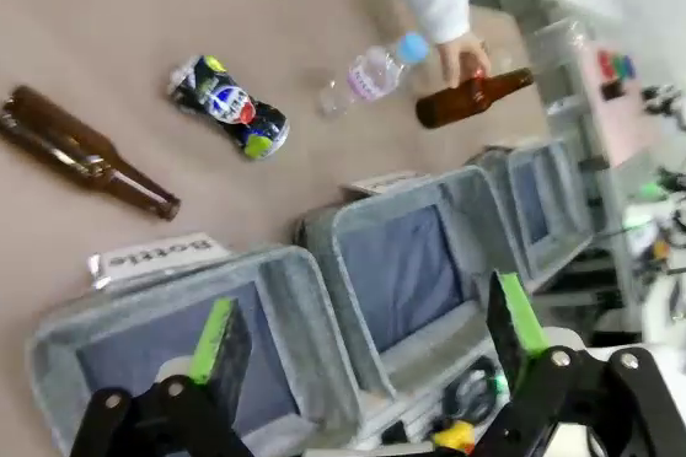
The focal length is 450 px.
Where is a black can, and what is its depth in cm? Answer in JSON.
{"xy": [203, 90], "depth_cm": 42.7}
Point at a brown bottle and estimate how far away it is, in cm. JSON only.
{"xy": [36, 124], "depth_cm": 31.6}
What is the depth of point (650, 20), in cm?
230.5
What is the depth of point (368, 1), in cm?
67.9
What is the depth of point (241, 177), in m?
0.487
